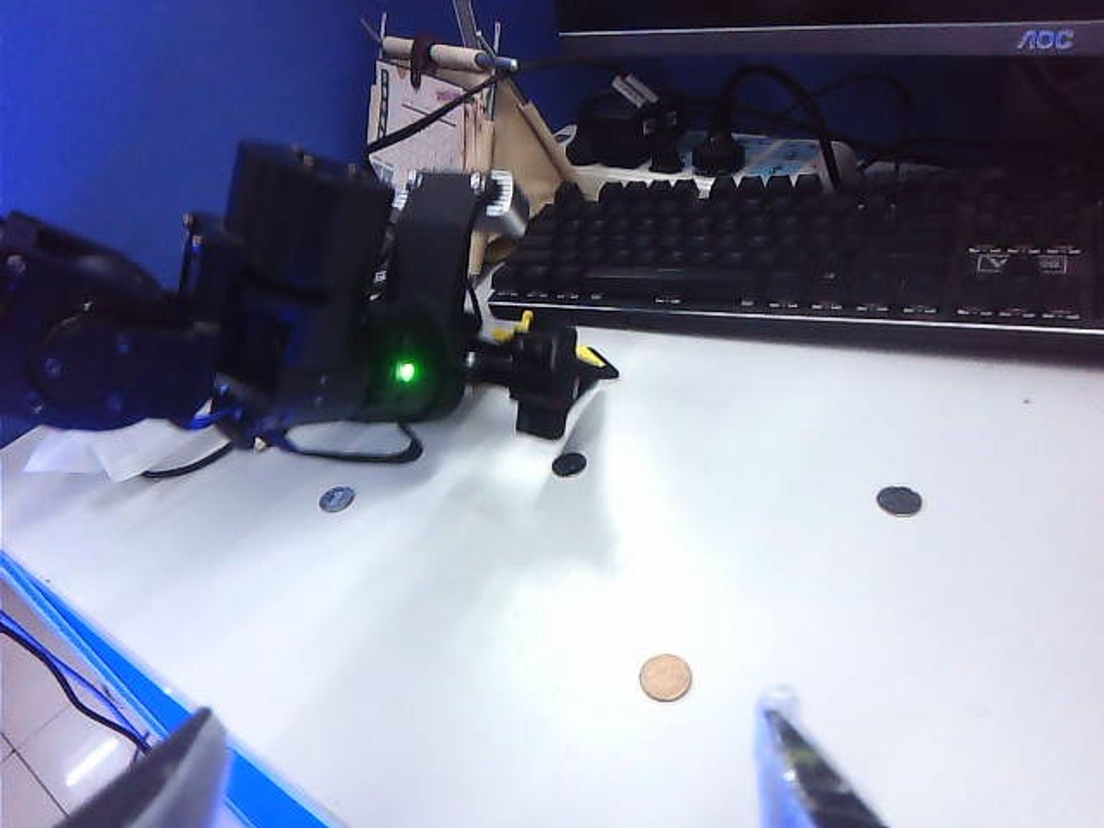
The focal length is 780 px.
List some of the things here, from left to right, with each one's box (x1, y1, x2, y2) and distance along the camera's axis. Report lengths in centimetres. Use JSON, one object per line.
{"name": "dark round coin", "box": [319, 486, 355, 512], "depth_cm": 43.5}
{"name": "black keyboard", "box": [490, 172, 1104, 357], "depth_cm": 42.4}
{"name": "white power strip", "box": [555, 124, 859, 198], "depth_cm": 59.4}
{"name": "black power adapter", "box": [568, 76, 687, 172], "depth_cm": 60.8}
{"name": "copper coin", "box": [640, 654, 692, 702], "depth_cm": 30.9}
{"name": "black power plug", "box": [692, 129, 745, 176], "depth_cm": 57.8}
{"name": "dark round coin", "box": [876, 486, 923, 516], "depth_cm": 35.5}

